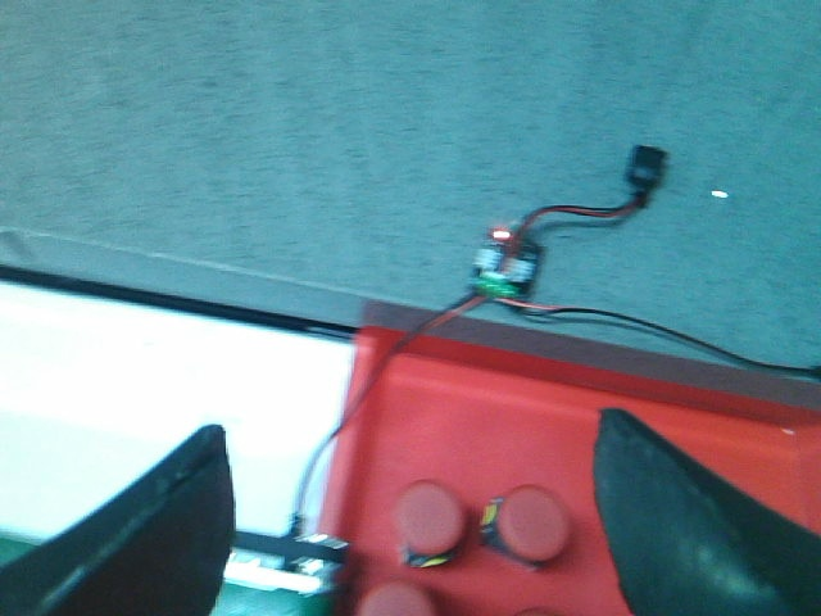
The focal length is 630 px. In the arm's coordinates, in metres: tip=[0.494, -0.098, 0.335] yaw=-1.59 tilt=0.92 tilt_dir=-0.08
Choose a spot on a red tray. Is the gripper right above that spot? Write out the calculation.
Red tray: at (475, 417)
Going straight down, the gripper lands at: (390, 605)
Offset right in the picture ≈ 0.060 m
Offset up in the picture ≈ 0.123 m
Picture right, in the arm's axes = (cos(yaw), sin(yaw)) = (cos(-1.59), sin(-1.59)) = (-0.019, -1.000)
Picture up, in the arm's axes = (-sin(yaw), cos(yaw)) = (1.000, -0.019)
Move = offset right · picture right + offset up · picture up = 0.060 · (-0.019, -1.000) + 0.123 · (1.000, -0.019) = (0.122, -0.062) m
Target = tip + move = (0.494, -0.098) + (0.122, -0.062) = (0.616, -0.160) m
Distance to move = √(0.122² + (-0.062)²) = 0.137 m
Lined up (within 0.02 m)? 0.137 ≥ 0.02, so no
